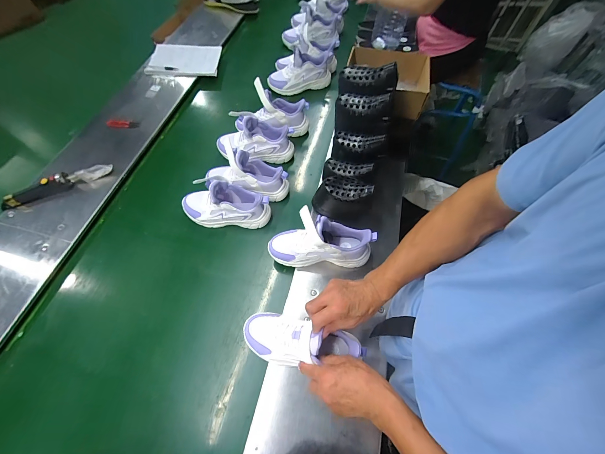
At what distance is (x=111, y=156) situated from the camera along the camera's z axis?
87.7 centimetres

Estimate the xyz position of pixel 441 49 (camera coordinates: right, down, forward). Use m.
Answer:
(0.597, -0.761, 1.097)

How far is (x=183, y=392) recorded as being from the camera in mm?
526

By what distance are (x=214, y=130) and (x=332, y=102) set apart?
466 millimetres

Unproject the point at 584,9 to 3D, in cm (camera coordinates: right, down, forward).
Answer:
(153.2, -117.8, 138.5)

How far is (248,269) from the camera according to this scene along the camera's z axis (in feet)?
2.135

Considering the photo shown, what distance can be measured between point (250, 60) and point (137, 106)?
49.2cm

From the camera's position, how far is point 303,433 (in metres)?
0.473

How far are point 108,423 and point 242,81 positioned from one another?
1.099 m

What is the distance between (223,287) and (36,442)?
42.4 centimetres

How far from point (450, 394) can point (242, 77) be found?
116.1cm

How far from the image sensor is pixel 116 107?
90.9 centimetres

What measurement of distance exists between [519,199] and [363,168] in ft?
1.204

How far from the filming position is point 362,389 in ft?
1.208

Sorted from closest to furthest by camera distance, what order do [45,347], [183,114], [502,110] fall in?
[45,347]
[183,114]
[502,110]

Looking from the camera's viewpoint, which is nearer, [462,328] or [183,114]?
[462,328]

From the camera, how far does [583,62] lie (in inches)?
58.97

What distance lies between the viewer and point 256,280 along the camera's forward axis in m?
0.636

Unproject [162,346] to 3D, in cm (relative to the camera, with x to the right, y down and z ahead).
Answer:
(-30.9, 26.2, 56.2)

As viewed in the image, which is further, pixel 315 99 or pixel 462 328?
pixel 315 99

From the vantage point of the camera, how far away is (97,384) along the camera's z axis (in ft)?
1.711

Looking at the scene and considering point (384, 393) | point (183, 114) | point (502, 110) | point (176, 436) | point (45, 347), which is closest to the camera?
point (384, 393)
